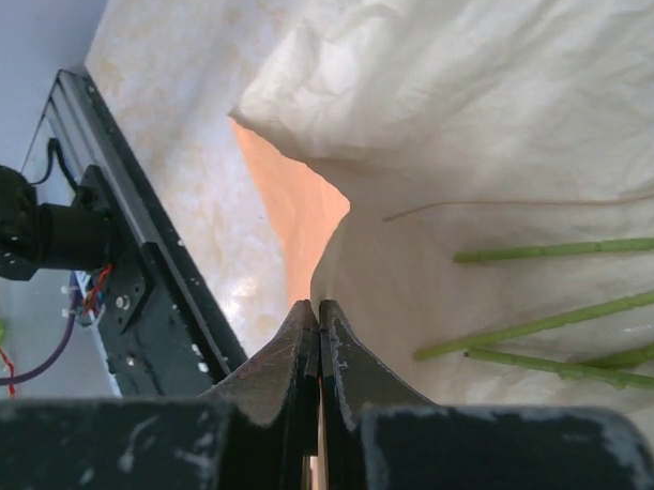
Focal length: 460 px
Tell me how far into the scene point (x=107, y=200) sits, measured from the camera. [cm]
~47.8 cm
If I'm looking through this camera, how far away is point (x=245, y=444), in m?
~0.042 m
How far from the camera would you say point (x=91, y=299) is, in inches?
~18.5 in
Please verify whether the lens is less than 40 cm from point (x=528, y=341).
yep
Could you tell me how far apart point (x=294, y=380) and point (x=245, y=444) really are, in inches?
~1.7 in
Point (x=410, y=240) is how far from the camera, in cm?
~24.7 cm
